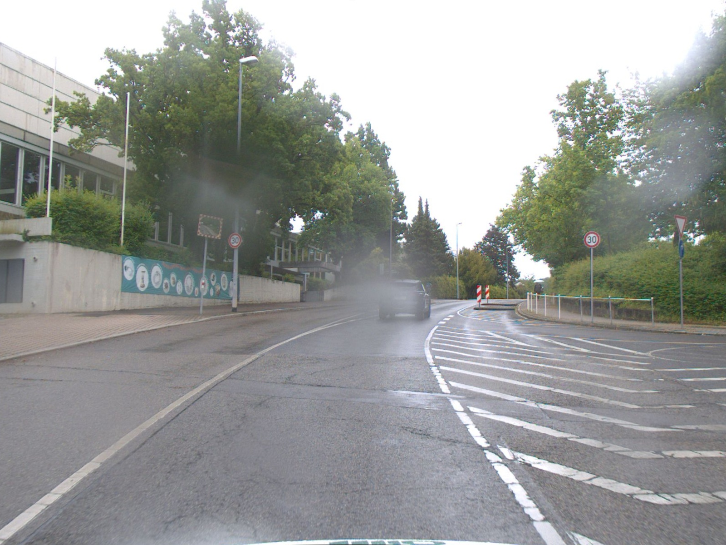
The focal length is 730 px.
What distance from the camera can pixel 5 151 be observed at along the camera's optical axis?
124 feet

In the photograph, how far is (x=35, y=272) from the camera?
2585cm

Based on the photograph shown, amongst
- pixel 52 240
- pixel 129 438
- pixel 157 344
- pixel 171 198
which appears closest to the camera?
pixel 129 438

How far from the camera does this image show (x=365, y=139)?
7001cm

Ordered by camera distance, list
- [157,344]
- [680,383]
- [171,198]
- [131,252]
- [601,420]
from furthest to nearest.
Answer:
[171,198] > [131,252] > [157,344] > [680,383] > [601,420]

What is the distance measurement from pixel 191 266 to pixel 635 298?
20.2 meters

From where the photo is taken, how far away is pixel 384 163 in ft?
226

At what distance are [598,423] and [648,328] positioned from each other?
57.6 ft

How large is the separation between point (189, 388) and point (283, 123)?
25.9m

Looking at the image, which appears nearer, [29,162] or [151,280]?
[151,280]

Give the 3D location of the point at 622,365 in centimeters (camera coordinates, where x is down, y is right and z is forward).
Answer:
(157, 462, 1314)

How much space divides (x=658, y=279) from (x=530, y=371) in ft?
62.9

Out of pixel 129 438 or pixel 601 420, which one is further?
pixel 601 420

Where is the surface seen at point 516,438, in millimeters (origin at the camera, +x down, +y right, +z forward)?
(1454, 1409, 6777)

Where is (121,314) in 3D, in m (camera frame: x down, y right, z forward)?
(1.43, -8.71, 26.33)

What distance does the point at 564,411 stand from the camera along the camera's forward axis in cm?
825

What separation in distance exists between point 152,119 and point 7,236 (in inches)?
452

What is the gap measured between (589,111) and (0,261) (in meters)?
37.3

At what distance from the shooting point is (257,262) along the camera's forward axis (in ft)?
147

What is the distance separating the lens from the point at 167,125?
3497 centimetres

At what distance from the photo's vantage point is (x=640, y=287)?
98.7 ft

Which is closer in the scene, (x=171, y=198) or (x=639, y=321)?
(x=639, y=321)

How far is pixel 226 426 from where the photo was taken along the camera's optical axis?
7.38 m
